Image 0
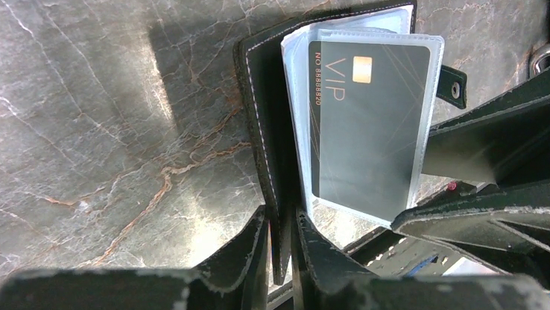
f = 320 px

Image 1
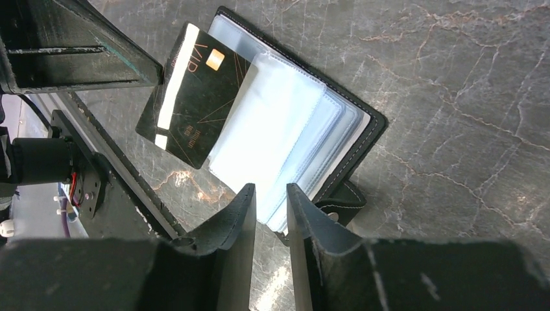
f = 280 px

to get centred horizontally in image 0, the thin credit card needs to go left.
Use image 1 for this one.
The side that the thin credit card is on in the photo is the left.
